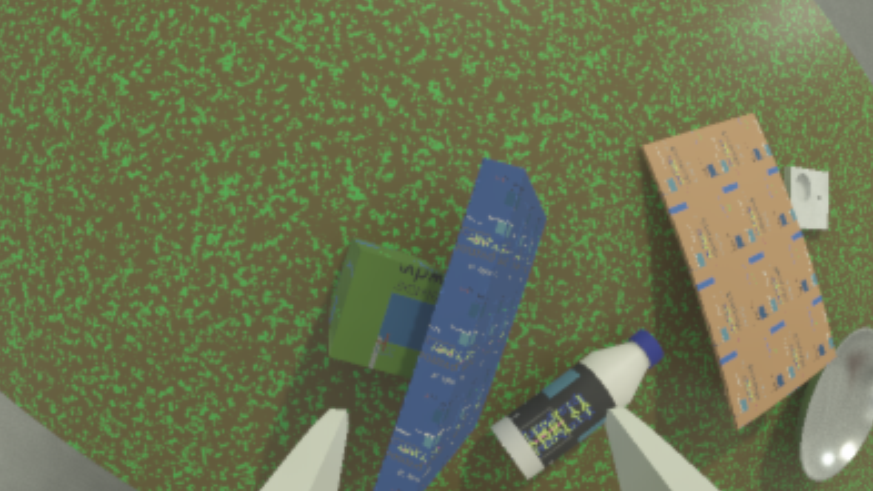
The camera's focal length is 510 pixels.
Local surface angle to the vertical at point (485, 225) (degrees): 61
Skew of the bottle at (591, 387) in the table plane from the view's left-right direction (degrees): 33
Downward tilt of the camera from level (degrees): 78
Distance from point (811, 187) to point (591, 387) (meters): 0.334
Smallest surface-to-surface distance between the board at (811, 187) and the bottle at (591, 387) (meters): 0.210
